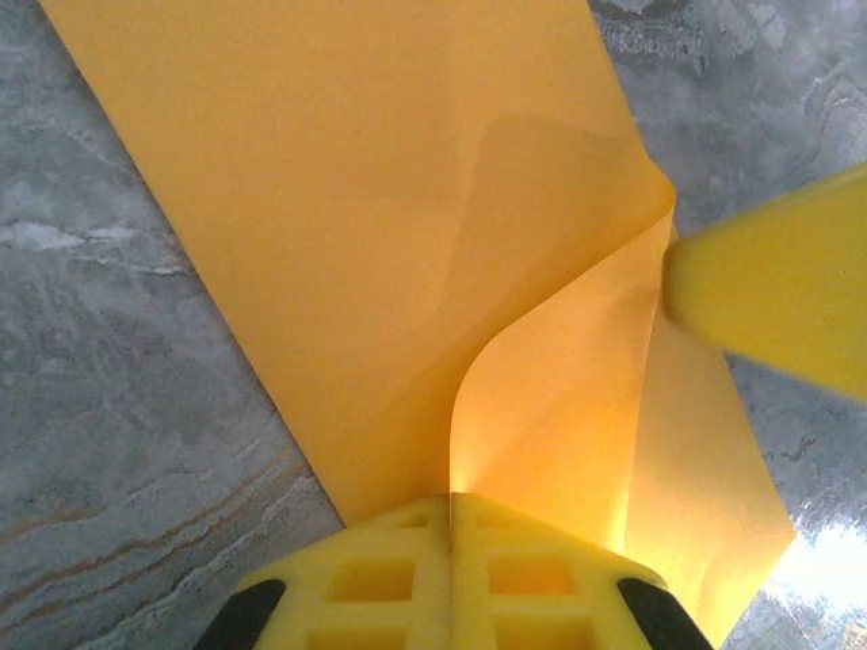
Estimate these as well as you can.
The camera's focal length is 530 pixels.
Hey, is the paper at x=416, y=202 within 10 cm of your fingertips right now?
Yes
